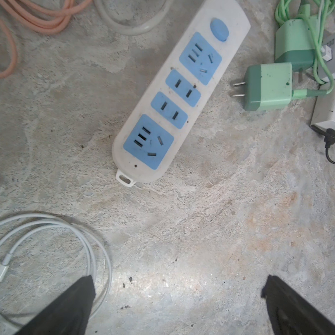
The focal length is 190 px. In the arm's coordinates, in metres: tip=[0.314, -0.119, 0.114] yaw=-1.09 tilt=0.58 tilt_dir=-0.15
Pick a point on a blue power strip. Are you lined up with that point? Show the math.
Blue power strip: pixel (175, 95)
Going straight down, the gripper lands at: (145, 227)
Error right in the picture ≈ 0.022 m
Error up in the picture ≈ 0.116 m
Picture right, in the arm's axes = (cos(yaw), sin(yaw)) = (cos(-1.09), sin(-1.09)) = (0.462, -0.887)
Picture up, in the arm's axes = (-sin(yaw), cos(yaw)) = (0.887, 0.462)
Move = error right × picture right + error up × picture up = 0.022 × (0.462, -0.887) + 0.116 × (0.887, 0.462) = (0.113, 0.034) m
Goal = tip + move = (0.314, -0.119) + (0.113, 0.034) = (0.427, -0.085) m
Distance to move = √(0.113² + 0.034²) = 0.118 m
Lined up (within 0.02 m)? 0.118 ≥ 0.02, so no
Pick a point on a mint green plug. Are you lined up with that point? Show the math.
Mint green plug: pixel (268, 87)
Going straight down, the gripper lands at: (145, 227)
Error right in the picture ≈ 0.124 m
Error up in the picture ≈ 0.136 m
Picture right, in the arm's axes = (cos(yaw), sin(yaw)) = (cos(-1.09), sin(-1.09)) = (0.462, -0.887)
Picture up, in the arm's axes = (-sin(yaw), cos(yaw)) = (0.887, 0.462)
Move = error right × picture right + error up × picture up = 0.124 × (0.462, -0.887) + 0.136 × (0.887, 0.462) = (0.178, -0.047) m
Goal = tip + move = (0.314, -0.119) + (0.178, -0.047) = (0.492, -0.166) m
Distance to move = √(0.178² + (-0.047)²) = 0.184 m
Lined up (within 0.02 m)? 0.184 ≥ 0.02, so no
